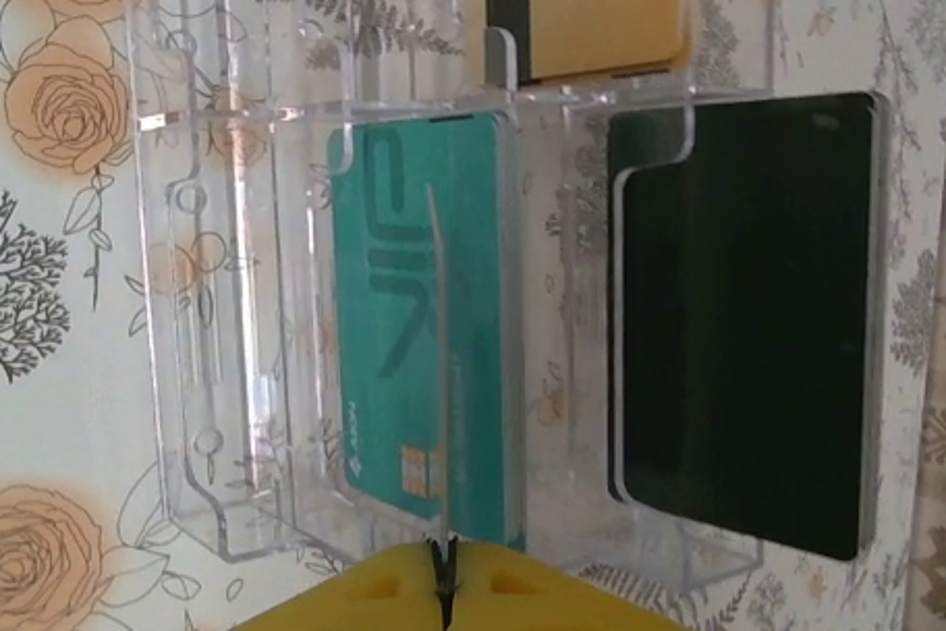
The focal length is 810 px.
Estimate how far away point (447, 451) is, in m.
0.172
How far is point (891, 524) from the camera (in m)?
0.384
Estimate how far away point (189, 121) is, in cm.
19.7
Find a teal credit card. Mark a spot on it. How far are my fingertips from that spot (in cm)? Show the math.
Where the fingertips would meet: at (443, 586), depth ≈ 9.3 cm
Teal credit card: at (453, 158), depth ≈ 15.9 cm
Ahead = object depth - fingertip depth = 15.9 - 9.3 = 6.6 cm
Right of the fingertips ≈ 0.3 cm
Down from the fingertips ≈ -5.9 cm
Straight-line distance = √(ahead² + right² + down²) = √(6.6² + 0.3² + (-5.9)²) = 8.9 cm
